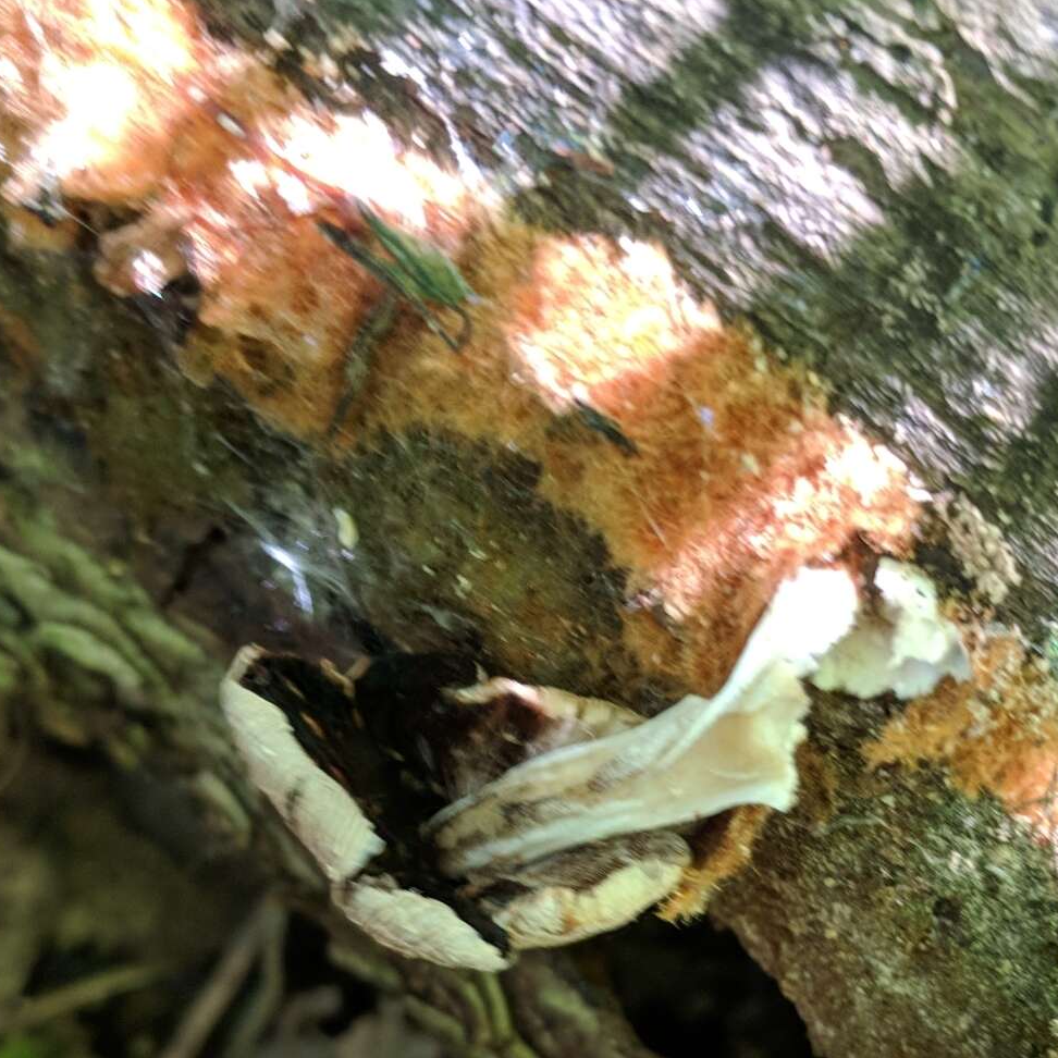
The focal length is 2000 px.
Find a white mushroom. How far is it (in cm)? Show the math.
Position in the image: (563, 769)
Endpoints: (303, 843), (964, 662)
Apparent size = √((964 − 303)² + (843 − 662)²) = 685 px
True size ≈ 6.4 cm
Depth = focal length × true size / apparent size = 2000 × 6.4 / 685 = 18.7 cm
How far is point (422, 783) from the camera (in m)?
0.194
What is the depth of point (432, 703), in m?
0.194
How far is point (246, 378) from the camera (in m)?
0.189
